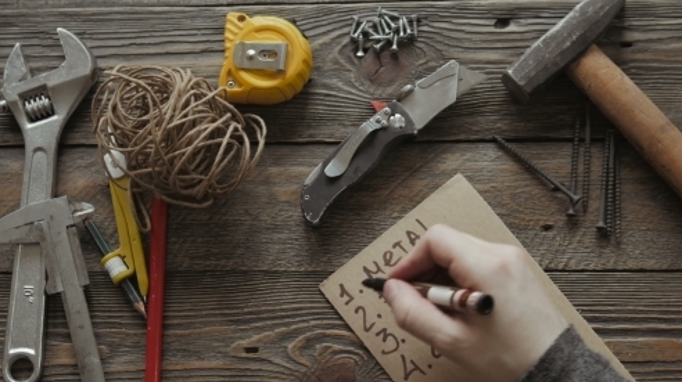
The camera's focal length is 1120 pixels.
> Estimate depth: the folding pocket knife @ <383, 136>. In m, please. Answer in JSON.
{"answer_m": 0.790}
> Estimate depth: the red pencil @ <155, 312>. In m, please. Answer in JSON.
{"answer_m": 0.786}
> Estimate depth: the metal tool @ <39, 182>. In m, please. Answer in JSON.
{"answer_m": 0.809}
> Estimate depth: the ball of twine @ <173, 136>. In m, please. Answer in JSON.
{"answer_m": 0.743}
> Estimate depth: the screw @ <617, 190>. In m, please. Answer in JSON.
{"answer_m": 0.790}
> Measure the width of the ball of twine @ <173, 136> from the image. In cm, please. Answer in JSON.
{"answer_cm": 10.1}
